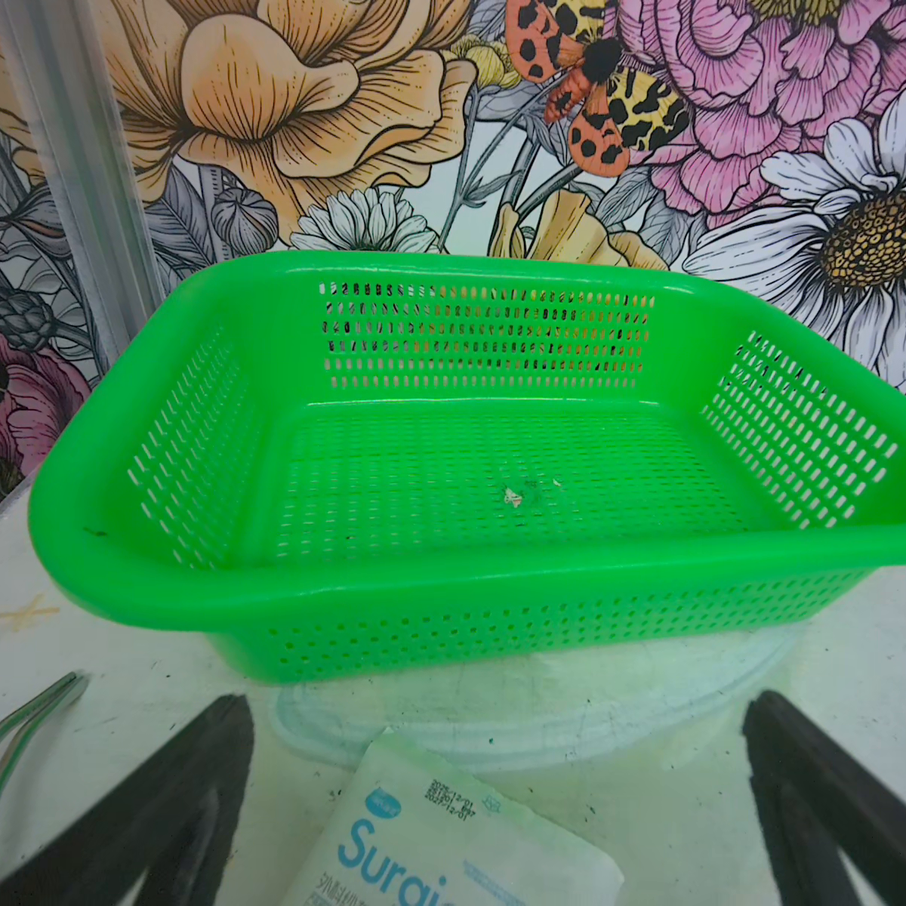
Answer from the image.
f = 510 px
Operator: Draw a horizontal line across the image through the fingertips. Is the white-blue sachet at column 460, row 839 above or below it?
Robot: Below
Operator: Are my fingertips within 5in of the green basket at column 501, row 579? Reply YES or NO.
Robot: YES
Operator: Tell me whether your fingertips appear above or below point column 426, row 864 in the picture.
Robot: Above
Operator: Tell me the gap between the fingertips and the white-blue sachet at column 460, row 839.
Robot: About 11.0cm
